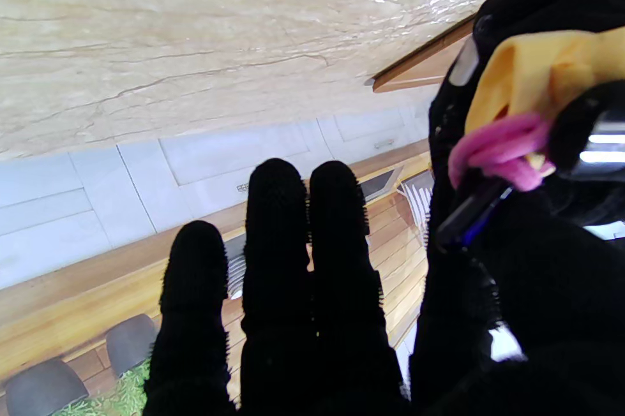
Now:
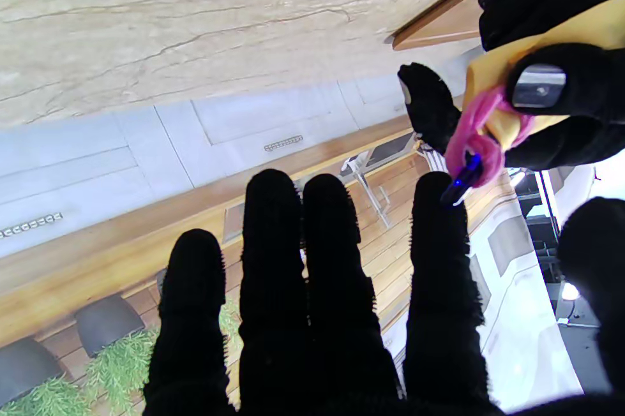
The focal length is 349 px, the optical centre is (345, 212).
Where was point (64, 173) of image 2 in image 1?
[5, 220]
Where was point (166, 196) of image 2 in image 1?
[125, 242]
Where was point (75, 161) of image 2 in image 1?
[19, 205]
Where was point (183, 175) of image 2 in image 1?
[145, 218]
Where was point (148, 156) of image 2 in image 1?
[106, 198]
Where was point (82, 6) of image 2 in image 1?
[14, 50]
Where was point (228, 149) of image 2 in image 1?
[198, 190]
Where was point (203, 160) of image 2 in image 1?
[169, 202]
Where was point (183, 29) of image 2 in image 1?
[143, 73]
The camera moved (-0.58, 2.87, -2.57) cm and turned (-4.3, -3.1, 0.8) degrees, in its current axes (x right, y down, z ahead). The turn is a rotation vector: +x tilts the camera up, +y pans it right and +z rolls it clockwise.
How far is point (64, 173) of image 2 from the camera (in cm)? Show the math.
Same point in image 1: (5, 220)
Lens distortion: small
Corrected for the turn = (5, 220) rotated by (4.3, 3.1, -0.8) degrees = (40, 198)
Disparity in y = 198 - 173 = 25 px
Pixels from centre = 198 - 212 = -14 px
Depth = (focal length · move down - pixels from centre · move ahead) / disparity = (349 · 2.87 - (-14) · (-2.57)) / 25 = (1001.63 - 35.98) / 25 = 965.65 / 25 = 38.6 cm
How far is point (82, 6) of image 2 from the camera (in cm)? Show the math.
Same point in image 1: (14, 50)
Lens distortion: too large to triangulate
Depth ≈ 20.8 cm
